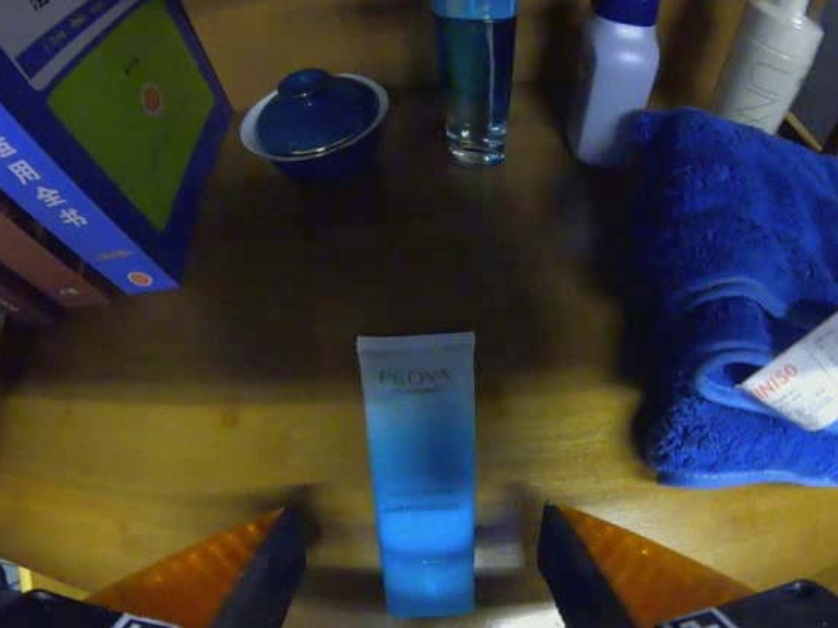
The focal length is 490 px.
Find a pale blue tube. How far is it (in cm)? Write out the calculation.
Position in the image: (414, 369)
Edge pixels: (372, 473), (474, 473)
Span in the image = 474 - 372 = 102 px
True span ≈ 3.7 cm
Depth = focal length · true span / span in the image = 490 · 3.7 / 102 = 17.8 cm
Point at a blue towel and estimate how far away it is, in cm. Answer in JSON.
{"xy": [791, 235], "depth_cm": 13.1}
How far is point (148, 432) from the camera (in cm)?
19.6
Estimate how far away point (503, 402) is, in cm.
19.1
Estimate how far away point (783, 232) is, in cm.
13.0
